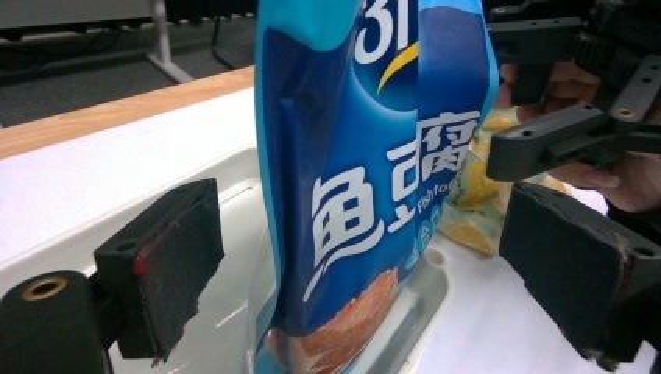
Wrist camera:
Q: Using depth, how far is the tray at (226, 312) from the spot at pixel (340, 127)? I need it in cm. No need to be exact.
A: 18 cm
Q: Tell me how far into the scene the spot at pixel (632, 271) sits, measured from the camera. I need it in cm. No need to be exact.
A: 6 cm
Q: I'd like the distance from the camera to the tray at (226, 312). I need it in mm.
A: 227 mm
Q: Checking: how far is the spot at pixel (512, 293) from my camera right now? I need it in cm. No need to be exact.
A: 29 cm
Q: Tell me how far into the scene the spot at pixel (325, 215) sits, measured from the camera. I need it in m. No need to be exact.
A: 0.11 m
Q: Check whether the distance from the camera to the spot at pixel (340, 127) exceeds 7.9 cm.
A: Yes
